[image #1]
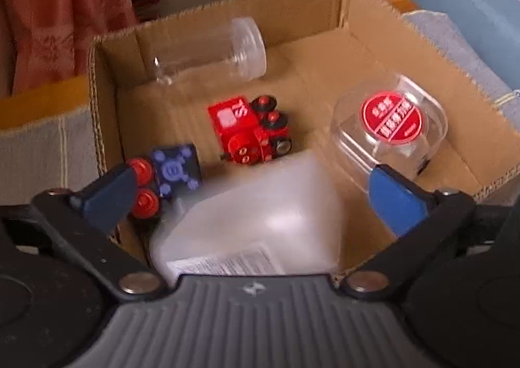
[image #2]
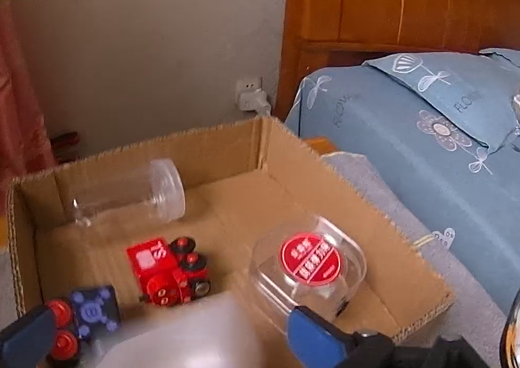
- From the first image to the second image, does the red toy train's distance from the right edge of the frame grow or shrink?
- Grow
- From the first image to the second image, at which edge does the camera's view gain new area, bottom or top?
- Top
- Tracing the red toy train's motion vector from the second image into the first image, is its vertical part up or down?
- Up
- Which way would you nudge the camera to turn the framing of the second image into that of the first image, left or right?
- Left
